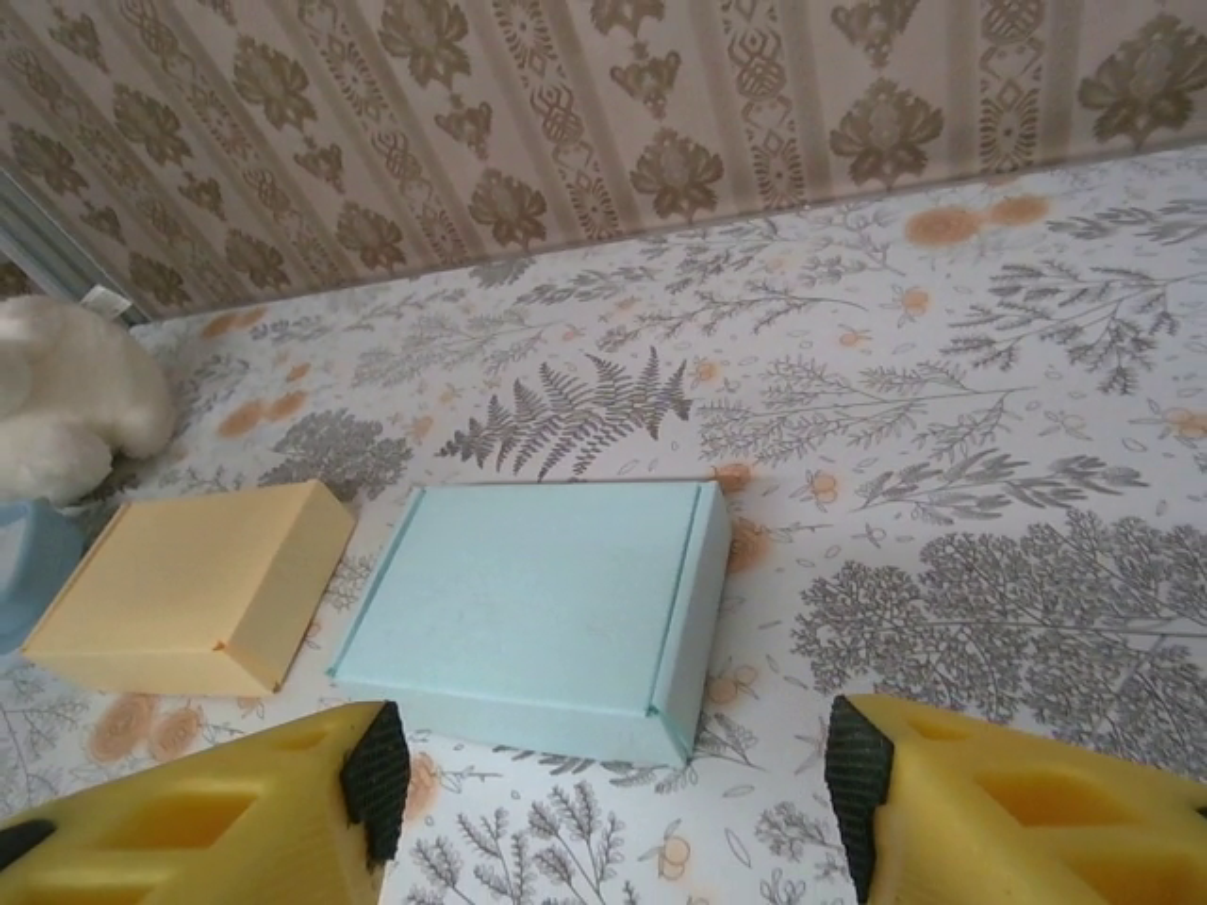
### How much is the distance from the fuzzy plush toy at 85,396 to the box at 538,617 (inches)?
16.4 in

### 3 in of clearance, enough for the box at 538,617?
No

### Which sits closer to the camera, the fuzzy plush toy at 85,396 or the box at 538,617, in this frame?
The box

